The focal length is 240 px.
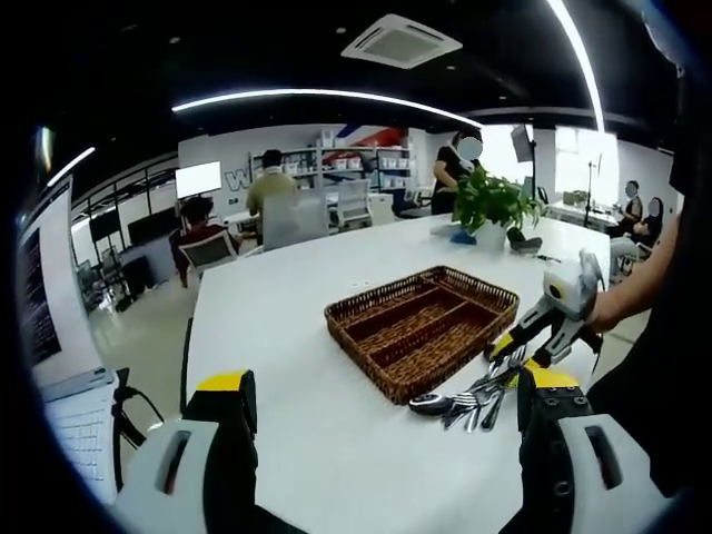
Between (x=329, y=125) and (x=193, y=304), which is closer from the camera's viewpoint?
(x=193, y=304)

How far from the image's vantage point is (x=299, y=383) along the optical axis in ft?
1.102

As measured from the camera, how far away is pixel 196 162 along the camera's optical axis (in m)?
3.868

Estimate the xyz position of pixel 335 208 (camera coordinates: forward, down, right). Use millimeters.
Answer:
(3175, -897, -591)

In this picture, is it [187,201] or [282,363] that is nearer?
[282,363]

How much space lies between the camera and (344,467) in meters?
0.205

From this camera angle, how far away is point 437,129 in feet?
19.927

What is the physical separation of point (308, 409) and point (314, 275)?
0.498 m

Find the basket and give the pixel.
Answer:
(424, 323)

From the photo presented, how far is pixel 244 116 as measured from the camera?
4056 mm

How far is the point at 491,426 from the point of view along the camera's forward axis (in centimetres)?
23.9

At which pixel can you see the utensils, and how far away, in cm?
[467, 403], 28.5 cm

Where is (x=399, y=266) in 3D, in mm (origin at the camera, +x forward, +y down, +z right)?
(773, -19, 75)

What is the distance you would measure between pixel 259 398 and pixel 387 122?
7036 millimetres

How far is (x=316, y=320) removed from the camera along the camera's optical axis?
1.658ft

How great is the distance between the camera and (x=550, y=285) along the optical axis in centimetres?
24.6

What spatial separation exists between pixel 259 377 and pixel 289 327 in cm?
15.4

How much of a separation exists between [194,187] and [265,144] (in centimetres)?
332.1

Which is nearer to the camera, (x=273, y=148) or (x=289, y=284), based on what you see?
(x=289, y=284)

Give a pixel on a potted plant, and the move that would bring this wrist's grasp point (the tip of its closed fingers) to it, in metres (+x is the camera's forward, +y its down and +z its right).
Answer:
(490, 200), offset (0.648, -0.317, 0.422)
